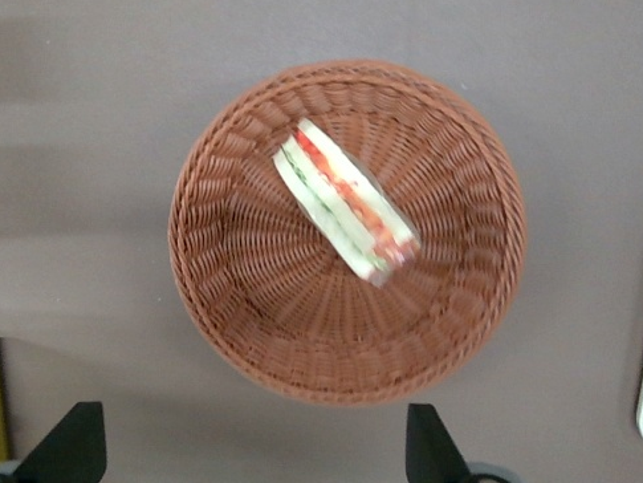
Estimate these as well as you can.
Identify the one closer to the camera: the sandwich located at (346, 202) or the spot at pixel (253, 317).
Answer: sandwich located at (346, 202)
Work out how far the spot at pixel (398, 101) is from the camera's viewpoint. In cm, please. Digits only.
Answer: 41.3
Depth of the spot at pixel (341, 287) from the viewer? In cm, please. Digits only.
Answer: 48.0
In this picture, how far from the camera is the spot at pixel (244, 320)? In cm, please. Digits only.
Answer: 47.7
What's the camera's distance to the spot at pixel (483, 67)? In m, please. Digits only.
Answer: 0.445
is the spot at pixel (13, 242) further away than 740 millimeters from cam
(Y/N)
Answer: N
